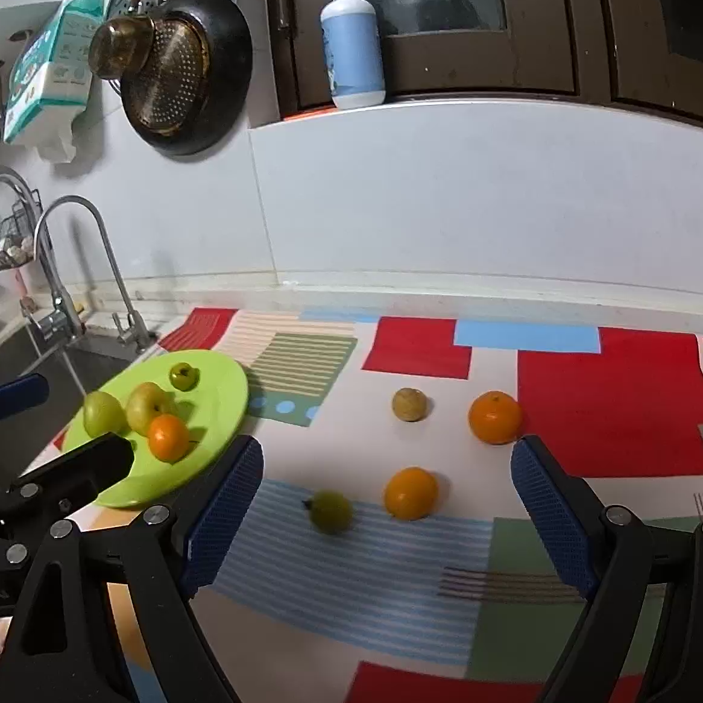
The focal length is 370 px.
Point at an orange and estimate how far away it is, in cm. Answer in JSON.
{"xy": [494, 413], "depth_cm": 26.2}
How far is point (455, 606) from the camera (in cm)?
16.7
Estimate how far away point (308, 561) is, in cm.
20.0
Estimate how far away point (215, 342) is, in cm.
44.6
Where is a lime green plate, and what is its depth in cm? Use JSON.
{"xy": [212, 410], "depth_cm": 32.2}
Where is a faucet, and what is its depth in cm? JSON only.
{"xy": [135, 334], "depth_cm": 46.4}
